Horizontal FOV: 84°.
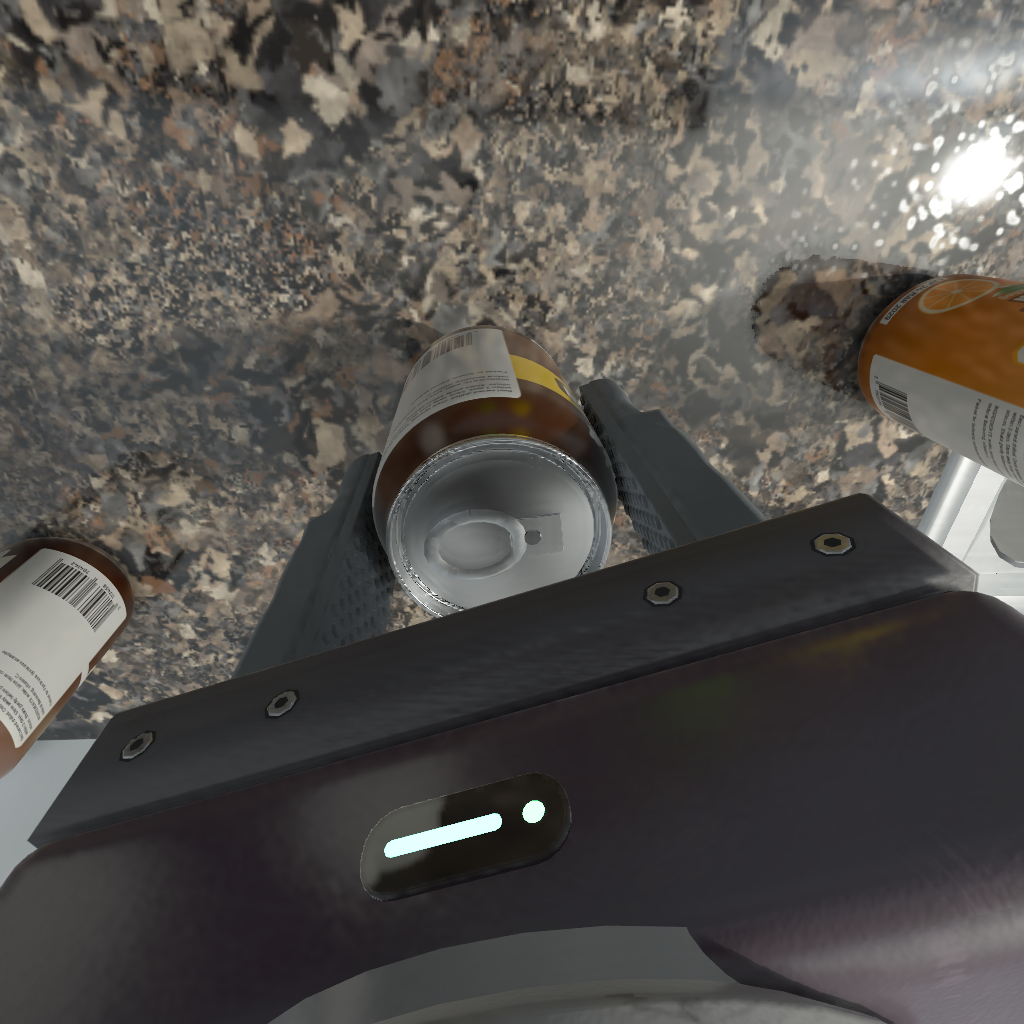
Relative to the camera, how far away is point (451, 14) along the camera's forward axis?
0.199 meters

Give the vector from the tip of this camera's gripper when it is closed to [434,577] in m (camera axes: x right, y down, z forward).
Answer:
(-0.012, 0.037, -0.040)

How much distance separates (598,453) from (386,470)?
0.053 metres

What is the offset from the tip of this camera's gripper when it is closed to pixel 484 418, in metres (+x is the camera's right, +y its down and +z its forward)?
(0.001, -0.002, -0.054)

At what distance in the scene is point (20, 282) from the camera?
22.9 centimetres

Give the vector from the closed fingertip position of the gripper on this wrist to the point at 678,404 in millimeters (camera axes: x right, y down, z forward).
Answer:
(89, -33, 90)

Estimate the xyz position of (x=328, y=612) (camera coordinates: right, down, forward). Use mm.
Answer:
(-36, 20, 111)

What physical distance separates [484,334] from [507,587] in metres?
0.094

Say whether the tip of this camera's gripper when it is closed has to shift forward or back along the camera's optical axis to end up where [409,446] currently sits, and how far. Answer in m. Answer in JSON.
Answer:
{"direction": "back", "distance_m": 0.050}

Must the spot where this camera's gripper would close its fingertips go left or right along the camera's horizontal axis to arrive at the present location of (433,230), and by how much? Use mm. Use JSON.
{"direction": "left", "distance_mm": 25}

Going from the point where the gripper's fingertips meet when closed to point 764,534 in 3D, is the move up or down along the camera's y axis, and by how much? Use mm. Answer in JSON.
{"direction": "down", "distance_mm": 23}

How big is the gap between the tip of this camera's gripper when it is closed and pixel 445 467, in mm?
56

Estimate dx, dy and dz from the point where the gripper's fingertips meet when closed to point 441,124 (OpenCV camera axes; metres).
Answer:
(-0.019, -0.127, 0.030)

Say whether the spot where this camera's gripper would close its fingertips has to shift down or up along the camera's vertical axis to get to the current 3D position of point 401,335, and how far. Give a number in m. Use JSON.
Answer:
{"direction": "up", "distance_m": 0.058}

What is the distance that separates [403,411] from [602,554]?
0.068 m

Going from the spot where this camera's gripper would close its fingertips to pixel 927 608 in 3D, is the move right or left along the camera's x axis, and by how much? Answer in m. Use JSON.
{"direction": "right", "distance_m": 0.048}

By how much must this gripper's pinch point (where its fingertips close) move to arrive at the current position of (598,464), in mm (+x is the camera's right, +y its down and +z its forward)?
(29, 8, -45)

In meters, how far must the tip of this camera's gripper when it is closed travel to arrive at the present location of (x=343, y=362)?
0.108

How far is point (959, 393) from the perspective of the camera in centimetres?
20.6

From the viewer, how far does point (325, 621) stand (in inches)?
4.29
